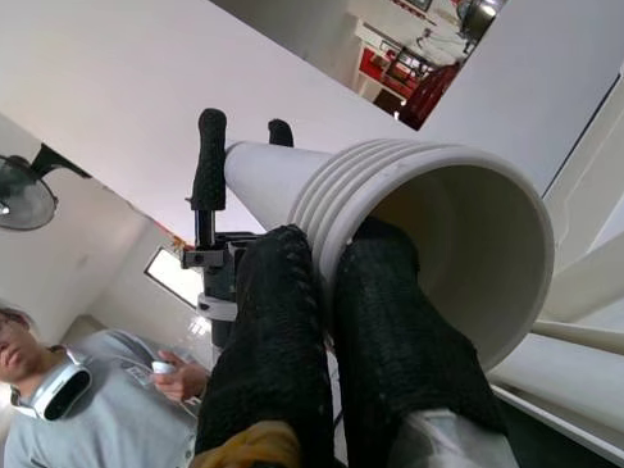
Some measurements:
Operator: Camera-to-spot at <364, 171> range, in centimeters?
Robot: approximately 9.2 cm
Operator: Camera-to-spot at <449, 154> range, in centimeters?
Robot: approximately 8.9 cm
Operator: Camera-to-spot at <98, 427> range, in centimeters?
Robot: approximately 108.3 cm
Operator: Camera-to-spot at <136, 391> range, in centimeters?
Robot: approximately 114.4 cm
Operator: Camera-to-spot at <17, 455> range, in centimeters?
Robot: approximately 107.5 cm
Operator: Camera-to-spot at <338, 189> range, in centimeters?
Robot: approximately 9.2 cm
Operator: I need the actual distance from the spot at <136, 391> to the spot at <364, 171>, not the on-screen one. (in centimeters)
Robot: approximately 118.5 cm
